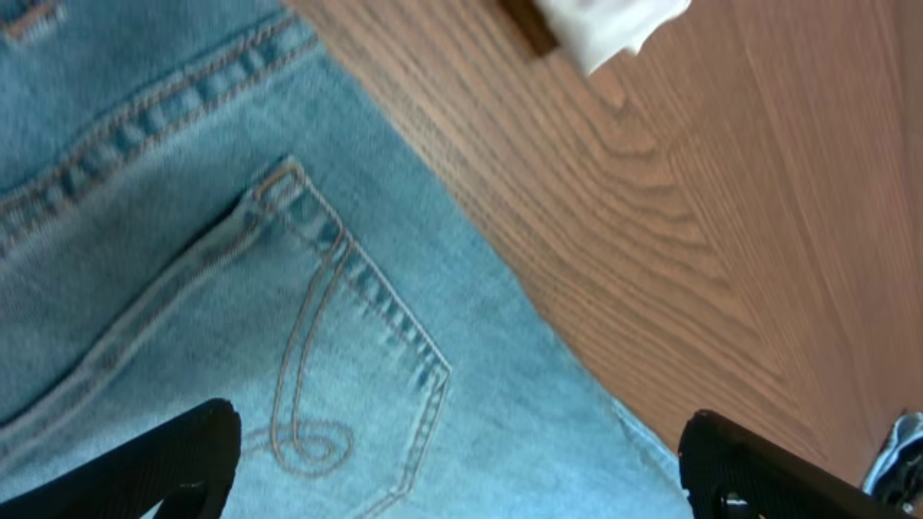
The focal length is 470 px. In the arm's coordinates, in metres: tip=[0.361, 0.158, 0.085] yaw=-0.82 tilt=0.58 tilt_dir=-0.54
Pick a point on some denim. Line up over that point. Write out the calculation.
Denim: at (248, 261)
Going straight down, the gripper lands at: (323, 287)
Gap right in the image: about -0.024 m
Gap up in the image: about 0.014 m
Image right, in the arm's axes = (cos(yaw), sin(yaw)) = (cos(-0.82), sin(-0.82)) = (0.682, -0.731)
Image up, in the arm's axes = (-sin(yaw), cos(yaw)) = (0.731, 0.682)
Move = gap right * image right + gap up * image up = -0.024 * (0.682, -0.731) + 0.014 * (0.731, 0.682) = (-0.006, 0.027) m
Target = tip + move = (0.361, 0.158) + (-0.006, 0.027) = (0.355, 0.185) m
Length of the move = sqrt((-0.006)^2 + 0.027^2) = 0.028 m
Already lined up (within 0.02 m)? 0.028 >= 0.02, so no
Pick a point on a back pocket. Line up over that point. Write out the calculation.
Back pocket: at (274, 326)
Going straight down, the gripper lands at: (323, 287)
Gap right in the image: about -0.018 m
Gap up in the image: about -0.012 m
Image right, in the arm's axes = (cos(yaw), sin(yaw)) = (cos(-0.82), sin(-0.82)) = (0.682, -0.731)
Image up, in the arm's axes = (-sin(yaw), cos(yaw)) = (0.731, 0.682)
Move = gap right * image right + gap up * image up = -0.018 * (0.682, -0.731) + (-0.012) * (0.731, 0.682) = (-0.021, 0.005) m
Target = tip + move = (0.361, 0.158) + (-0.021, 0.005) = (0.340, 0.163) m
Length of the move = sqrt((-0.021)^2 + 0.005^2) = 0.022 m
Already lined up (within 0.02 m)? 0.022 >= 0.02, so no
